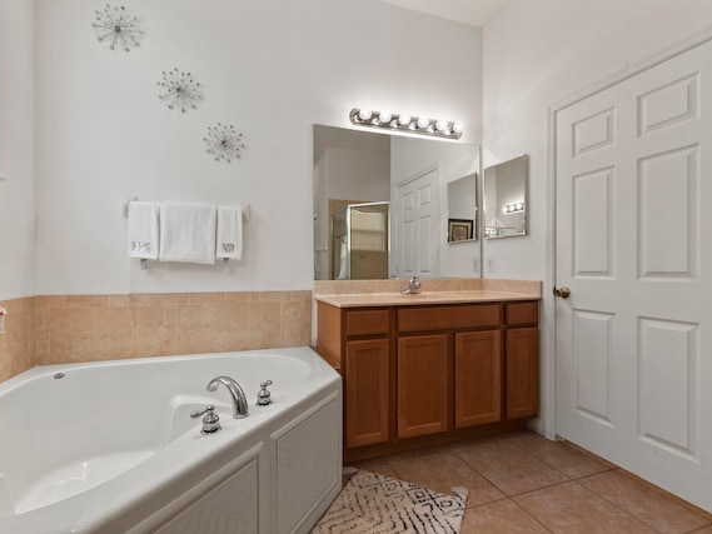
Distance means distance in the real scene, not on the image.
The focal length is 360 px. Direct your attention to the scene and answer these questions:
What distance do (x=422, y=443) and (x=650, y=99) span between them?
2101 millimetres

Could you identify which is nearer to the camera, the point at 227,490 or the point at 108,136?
the point at 227,490

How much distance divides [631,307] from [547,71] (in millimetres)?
1487

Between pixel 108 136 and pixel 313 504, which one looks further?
pixel 108 136

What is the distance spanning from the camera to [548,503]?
63.7 inches

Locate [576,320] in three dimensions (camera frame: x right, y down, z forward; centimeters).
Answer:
(126, 31, 208)

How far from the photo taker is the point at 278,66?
226 centimetres

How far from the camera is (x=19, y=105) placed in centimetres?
172

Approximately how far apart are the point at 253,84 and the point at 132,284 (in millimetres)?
1382

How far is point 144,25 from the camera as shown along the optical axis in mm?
2010

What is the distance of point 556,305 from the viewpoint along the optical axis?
2.19 meters

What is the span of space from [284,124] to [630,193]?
6.33 feet

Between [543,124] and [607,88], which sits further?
[543,124]

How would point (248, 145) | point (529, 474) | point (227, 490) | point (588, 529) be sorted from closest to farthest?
point (227, 490), point (588, 529), point (529, 474), point (248, 145)

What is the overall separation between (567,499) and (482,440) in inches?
23.5

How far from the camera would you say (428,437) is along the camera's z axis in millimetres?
2119

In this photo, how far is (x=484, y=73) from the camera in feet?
9.14

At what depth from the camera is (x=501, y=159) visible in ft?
8.55

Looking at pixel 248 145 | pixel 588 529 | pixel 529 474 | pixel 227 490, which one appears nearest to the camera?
pixel 227 490

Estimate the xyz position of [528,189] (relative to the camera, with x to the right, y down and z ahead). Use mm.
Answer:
(1127, -508, 2379)

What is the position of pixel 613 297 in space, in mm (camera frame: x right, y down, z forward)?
(1319, 153, 1872)

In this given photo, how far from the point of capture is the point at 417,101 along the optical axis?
262 centimetres

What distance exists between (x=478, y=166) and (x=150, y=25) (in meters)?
2.30
